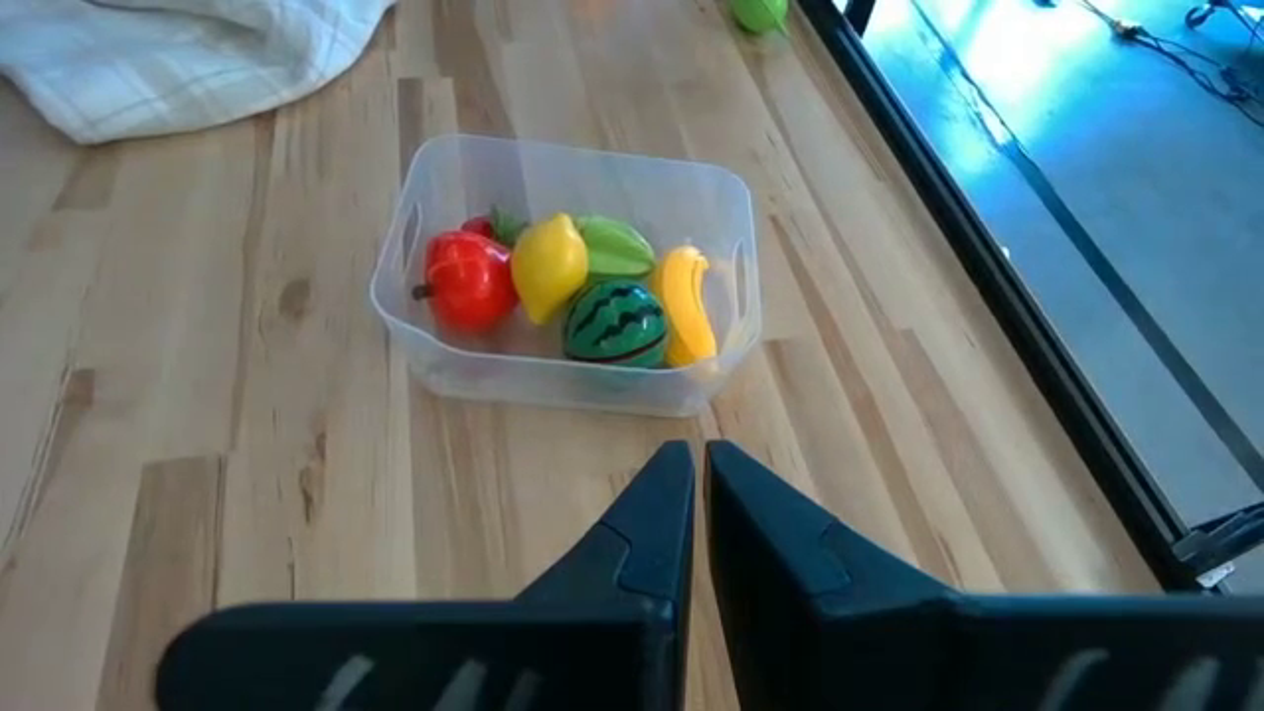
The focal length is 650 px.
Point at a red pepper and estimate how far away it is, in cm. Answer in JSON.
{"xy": [467, 293], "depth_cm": 37.2}
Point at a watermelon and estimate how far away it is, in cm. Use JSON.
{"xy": [617, 322], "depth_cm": 35.3}
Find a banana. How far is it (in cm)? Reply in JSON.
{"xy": [678, 273], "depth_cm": 39.9}
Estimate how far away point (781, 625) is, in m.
0.066
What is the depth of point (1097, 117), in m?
2.669
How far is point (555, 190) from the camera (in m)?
0.430
